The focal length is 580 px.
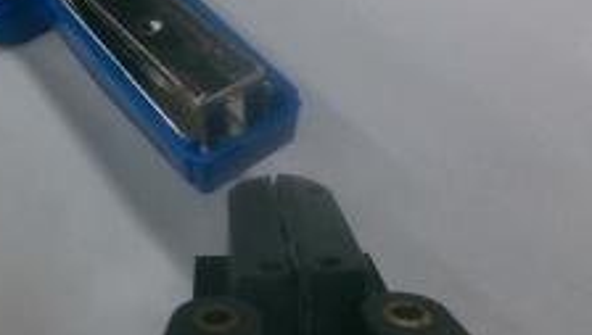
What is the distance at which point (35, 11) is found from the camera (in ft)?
0.49

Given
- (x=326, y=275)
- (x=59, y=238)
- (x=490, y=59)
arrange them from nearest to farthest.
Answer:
(x=326, y=275)
(x=59, y=238)
(x=490, y=59)

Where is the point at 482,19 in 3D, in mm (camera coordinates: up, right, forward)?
(41, 51, 168)

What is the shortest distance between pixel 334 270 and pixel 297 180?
30mm

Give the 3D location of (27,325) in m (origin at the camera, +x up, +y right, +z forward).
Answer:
(-0.033, -0.055, 0.111)

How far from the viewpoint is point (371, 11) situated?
0.17 metres

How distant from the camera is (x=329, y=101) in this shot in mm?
149

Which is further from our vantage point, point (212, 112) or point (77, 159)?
point (77, 159)

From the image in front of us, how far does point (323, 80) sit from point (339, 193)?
34 mm

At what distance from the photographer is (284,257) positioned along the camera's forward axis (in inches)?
3.22

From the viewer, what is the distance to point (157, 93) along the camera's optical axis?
0.10 metres

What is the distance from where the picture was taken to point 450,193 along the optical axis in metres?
0.14

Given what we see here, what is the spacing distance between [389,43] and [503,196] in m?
0.05

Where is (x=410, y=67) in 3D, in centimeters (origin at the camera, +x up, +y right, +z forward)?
(2.6, 3.0, 15.7)

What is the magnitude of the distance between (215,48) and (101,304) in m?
0.06

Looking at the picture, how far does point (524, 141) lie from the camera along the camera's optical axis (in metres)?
0.15

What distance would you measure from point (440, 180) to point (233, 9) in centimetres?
7.4

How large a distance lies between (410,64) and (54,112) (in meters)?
0.09

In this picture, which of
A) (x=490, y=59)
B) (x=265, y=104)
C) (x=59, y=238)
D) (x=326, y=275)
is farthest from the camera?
(x=490, y=59)

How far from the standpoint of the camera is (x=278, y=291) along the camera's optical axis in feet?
0.25

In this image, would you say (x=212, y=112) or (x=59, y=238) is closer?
(x=212, y=112)

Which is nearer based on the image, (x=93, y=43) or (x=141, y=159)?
(x=93, y=43)

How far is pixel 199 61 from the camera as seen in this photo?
102mm
